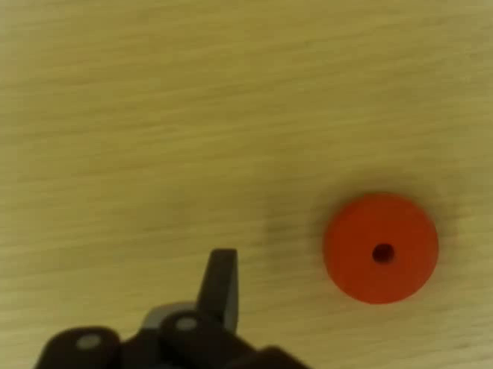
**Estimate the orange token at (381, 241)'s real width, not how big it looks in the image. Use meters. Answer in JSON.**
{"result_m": 0.036}

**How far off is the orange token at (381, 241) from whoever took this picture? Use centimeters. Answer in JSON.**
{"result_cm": 17.2}

